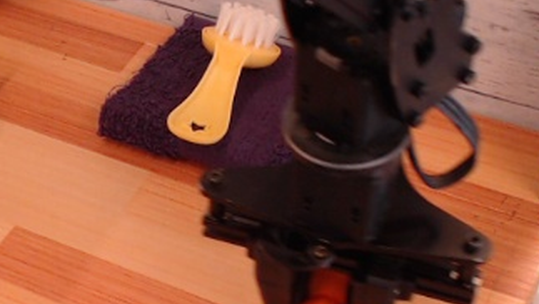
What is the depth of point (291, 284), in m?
0.380
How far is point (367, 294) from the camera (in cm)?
35.9
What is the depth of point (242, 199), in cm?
36.1
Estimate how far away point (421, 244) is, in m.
0.342
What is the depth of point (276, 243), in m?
0.365
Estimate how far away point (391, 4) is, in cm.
25.2
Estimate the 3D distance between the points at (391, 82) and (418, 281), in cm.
10.4
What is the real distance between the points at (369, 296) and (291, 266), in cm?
3.0
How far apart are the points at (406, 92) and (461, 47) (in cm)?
2.4
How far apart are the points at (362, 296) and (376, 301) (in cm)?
0.5
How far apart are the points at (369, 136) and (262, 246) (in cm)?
7.6
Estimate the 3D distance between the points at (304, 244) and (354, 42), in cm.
9.7
